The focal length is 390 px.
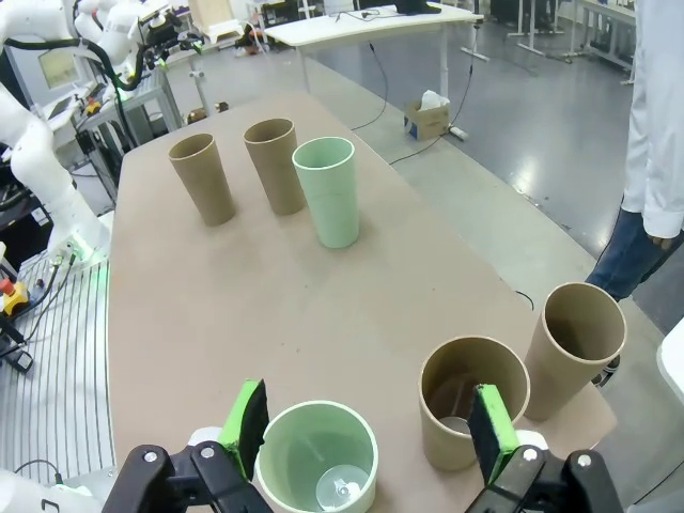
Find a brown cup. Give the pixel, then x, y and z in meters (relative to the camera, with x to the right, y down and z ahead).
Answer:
(448, 400), at (0.107, 0.134, 0.365)

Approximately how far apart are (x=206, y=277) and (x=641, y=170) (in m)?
0.954

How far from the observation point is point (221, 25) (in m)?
2.026

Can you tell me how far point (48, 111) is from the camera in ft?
7.265

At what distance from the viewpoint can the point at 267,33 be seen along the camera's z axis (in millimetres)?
1946

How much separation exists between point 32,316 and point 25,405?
0.289 meters

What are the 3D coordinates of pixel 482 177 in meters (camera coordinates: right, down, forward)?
(0.840, -0.543, 2.160)

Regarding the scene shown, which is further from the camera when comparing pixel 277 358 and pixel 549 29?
pixel 549 29

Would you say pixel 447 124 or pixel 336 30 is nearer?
pixel 336 30

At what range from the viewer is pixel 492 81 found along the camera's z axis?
3.159 metres

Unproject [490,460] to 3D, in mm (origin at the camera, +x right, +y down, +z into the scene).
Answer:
(43, 56, 98)

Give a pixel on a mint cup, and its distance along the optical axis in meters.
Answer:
[316,470], 0.367 meters

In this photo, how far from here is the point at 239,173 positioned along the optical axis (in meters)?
0.825

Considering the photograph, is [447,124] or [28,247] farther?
[447,124]

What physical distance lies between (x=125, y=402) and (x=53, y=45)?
863 millimetres

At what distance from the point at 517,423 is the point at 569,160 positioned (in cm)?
240.5

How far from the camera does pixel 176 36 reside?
765mm

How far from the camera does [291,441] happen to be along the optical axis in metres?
0.299

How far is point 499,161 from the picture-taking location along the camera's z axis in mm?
2248
